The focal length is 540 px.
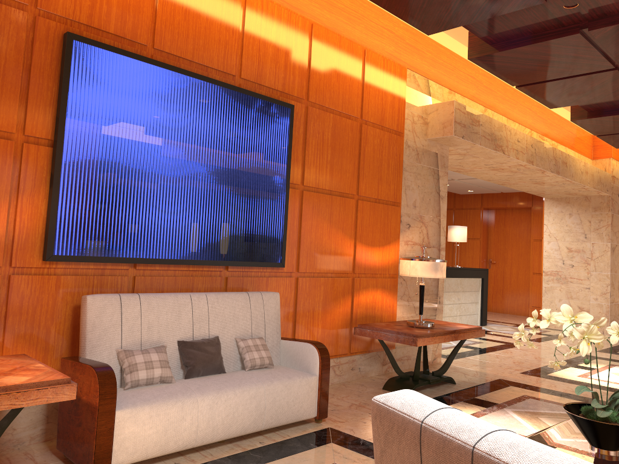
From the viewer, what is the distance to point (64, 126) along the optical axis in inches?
132

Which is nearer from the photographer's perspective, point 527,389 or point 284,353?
point 284,353

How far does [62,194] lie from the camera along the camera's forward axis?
11.0ft

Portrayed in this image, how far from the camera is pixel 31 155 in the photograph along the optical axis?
10.8ft

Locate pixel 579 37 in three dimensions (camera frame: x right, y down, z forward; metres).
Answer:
(2.36, -1.52, 4.68)

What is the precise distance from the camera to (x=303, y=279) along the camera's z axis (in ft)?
16.2

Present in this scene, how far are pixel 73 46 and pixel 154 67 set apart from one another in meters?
0.57

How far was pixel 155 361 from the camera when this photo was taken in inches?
132

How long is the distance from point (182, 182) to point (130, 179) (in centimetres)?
41

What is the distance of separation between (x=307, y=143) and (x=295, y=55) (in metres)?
0.81

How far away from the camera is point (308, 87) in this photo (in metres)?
5.04

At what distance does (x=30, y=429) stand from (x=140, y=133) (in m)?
2.01

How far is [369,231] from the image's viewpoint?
5.64 metres

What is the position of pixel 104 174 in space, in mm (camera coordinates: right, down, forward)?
(-1361, -237, 3552)

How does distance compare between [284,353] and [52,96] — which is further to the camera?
[284,353]

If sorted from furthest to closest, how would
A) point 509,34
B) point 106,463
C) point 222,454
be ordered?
point 509,34, point 222,454, point 106,463

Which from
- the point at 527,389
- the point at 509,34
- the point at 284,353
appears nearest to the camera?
the point at 284,353

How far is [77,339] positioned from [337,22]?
3.76 metres

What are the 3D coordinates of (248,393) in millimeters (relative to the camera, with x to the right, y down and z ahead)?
(-399, 1200, 3522)

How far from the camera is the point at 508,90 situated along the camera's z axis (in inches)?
320

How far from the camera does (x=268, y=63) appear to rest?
4662 mm

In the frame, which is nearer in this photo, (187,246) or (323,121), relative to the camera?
(187,246)

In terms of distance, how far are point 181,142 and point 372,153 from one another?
7.76 ft
